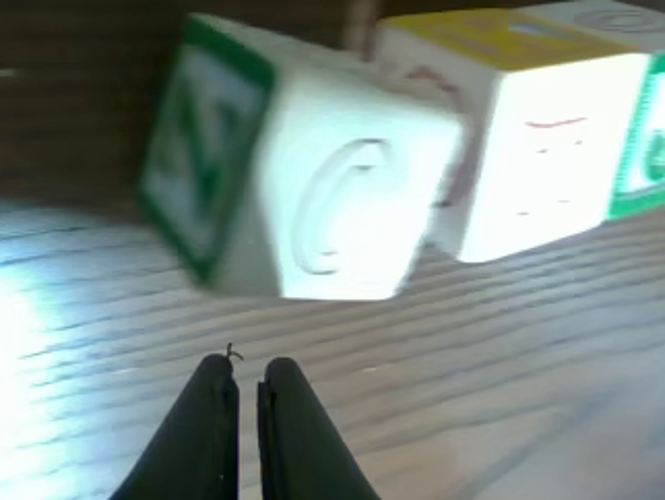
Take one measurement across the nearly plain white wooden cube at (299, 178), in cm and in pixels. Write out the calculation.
Actual span ~ 4.1 cm
Edges: (151, 133), (428, 217)
Span in pixels = sqrt((428 - 151)**2 + (217 - 133)**2) = 289 px
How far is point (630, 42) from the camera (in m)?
0.105
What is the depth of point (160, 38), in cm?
9.7
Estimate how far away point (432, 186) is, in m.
0.089
